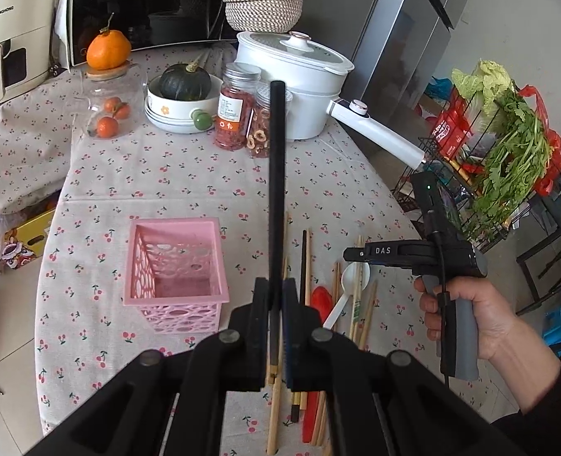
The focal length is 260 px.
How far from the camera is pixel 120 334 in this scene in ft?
0.686

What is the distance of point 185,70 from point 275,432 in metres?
0.540

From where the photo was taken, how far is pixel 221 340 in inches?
2.96

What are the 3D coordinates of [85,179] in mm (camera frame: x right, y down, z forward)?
(-298, -73, 301)

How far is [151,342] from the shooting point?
21.6cm

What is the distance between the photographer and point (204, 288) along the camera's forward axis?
262mm

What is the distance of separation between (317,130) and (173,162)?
287 millimetres

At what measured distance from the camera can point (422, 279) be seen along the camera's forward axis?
0.228 meters

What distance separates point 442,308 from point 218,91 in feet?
1.626

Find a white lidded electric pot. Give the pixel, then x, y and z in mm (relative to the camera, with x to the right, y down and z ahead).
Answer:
(298,81), at (32, -240, 371)

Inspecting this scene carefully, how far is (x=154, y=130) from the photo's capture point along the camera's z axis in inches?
16.14

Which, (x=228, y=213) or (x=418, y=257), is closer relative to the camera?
(x=418, y=257)

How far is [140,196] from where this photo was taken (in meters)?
0.316

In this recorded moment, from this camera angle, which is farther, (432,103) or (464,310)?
(432,103)

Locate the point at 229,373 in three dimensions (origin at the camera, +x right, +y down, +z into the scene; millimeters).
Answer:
(-15, 43, 66)

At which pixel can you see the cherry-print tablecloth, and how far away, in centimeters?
[186, 176], 36.3 centimeters

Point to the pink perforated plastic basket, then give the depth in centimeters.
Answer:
(175,268), 24.3 centimeters

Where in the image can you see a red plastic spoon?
(319, 304)

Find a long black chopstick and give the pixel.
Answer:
(276, 176)

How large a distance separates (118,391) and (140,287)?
0.148m

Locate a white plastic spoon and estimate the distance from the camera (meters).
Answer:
(347, 288), 0.315 meters

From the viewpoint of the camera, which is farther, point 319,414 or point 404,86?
point 404,86

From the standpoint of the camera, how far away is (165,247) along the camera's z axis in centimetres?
21.7
